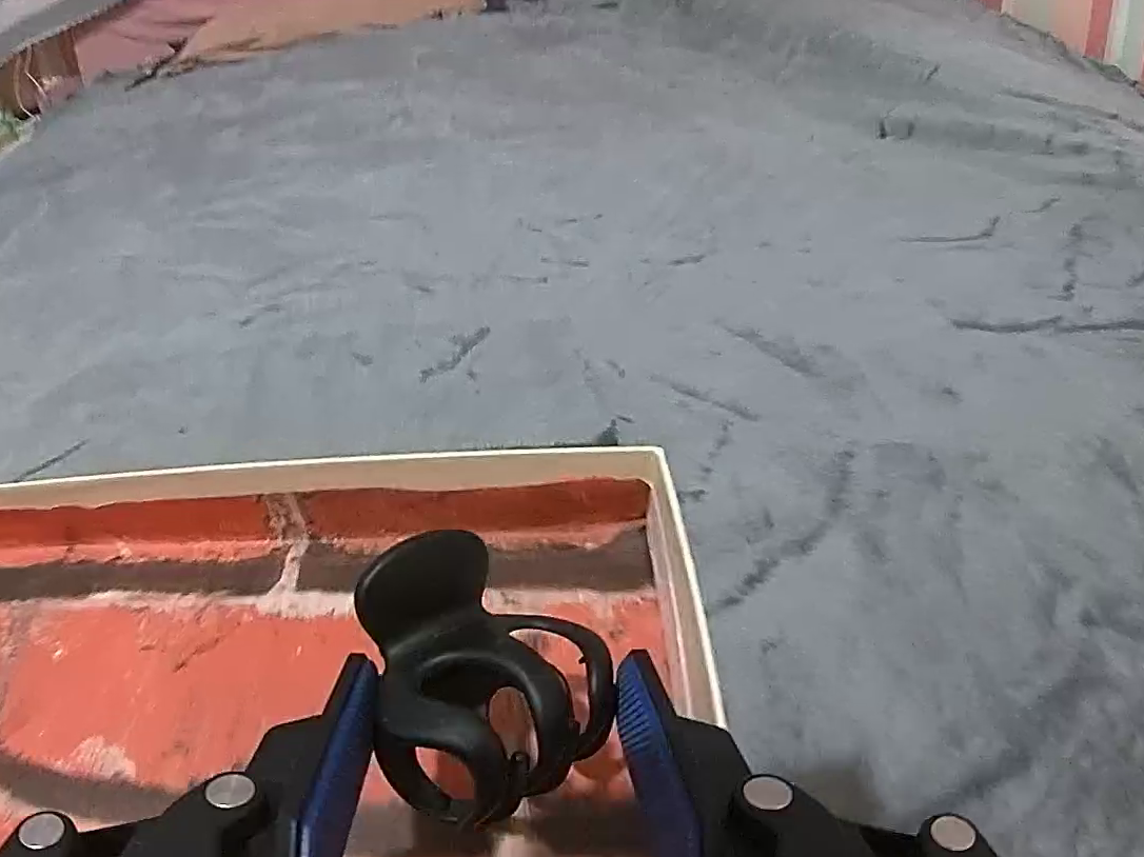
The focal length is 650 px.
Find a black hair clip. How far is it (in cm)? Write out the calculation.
Location: (452, 654)
Edge pixels: (354, 595), (567, 772)
Apparent size = sqrt((567 - 354)^2 + (772 - 595)^2) = 277 px
Actual size ≈ 5.0 cm
Depth = focal length * actual size / apparent size = 650 * 5.0 / 277 = 11.7 cm
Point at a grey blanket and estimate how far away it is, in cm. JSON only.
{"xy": [973, 354], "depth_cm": 24.3}
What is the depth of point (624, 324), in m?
0.28
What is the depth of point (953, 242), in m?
0.30
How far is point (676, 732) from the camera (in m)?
0.09
